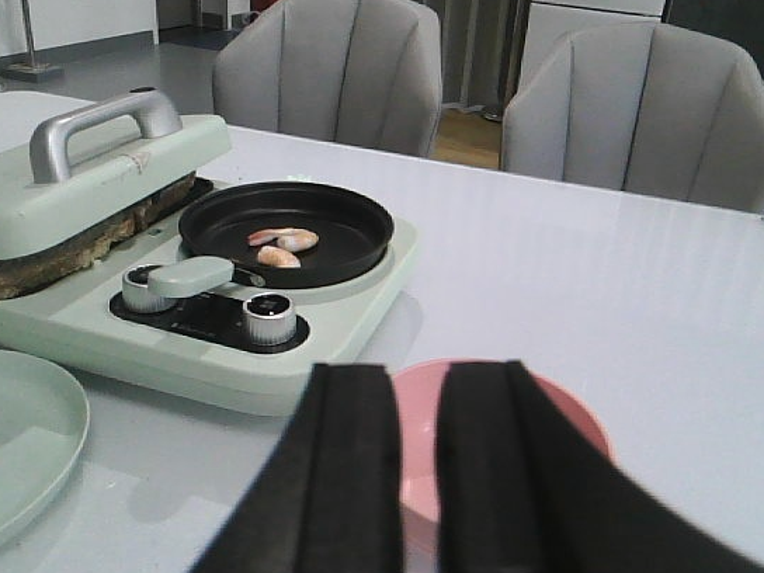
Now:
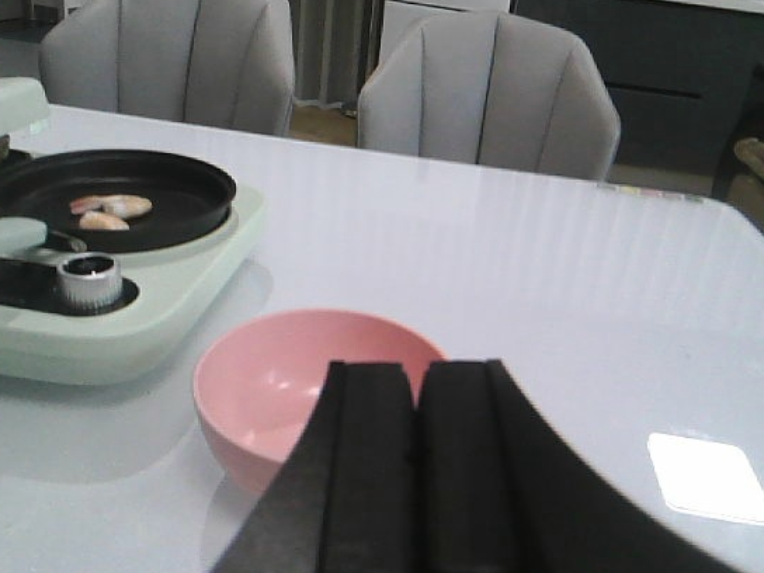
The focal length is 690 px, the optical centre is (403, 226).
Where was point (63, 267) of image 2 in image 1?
[248, 306]
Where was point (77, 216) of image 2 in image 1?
[255, 249]
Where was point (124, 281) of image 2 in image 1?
[297, 319]
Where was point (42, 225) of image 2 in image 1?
[230, 264]
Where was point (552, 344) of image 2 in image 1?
[711, 401]
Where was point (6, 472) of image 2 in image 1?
[196, 490]
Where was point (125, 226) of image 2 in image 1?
[297, 263]
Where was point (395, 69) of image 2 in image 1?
[542, 85]
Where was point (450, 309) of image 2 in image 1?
[600, 354]
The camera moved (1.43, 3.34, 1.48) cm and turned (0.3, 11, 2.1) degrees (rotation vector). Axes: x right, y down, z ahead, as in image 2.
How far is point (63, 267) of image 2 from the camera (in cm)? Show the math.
Match in image 1: (248, 306)
Lens distortion: small
Corrected for the turn = (248, 306) rotated by (-0.3, -11, -2.1) degrees = (104, 324)
Disparity in y = 324 − 267 = 57 px
Pixels from centre = 324 − 226 = 98 px
Depth = (focal length × move down − pixels from centre × move ahead) ÷ disparity = (690 × 3.34 − 98 × 1.48) ÷ 57 = (2304.6 − 145.04) ÷ 57 = 2159.56 ÷ 57 = 37.9 cm
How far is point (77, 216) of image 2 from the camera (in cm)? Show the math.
Match in image 1: (255, 249)
Lens distortion: small
Corrected for the turn = (255, 249) rotated by (-0.3, -11, -2.1) degrees = (110, 262)
Disparity in y = 262 − 216 = 46 px
Pixels from centre = 262 − 226 = 36 px
Depth = (focal length × move down − pixels from centre × move ahead) ÷ disparity = (690 × 3.34 − 36 × 1.48) ÷ 46 = (2304.6 − 53.28) ÷ 46 = 2251.32 ÷ 46 = 48.9 cm
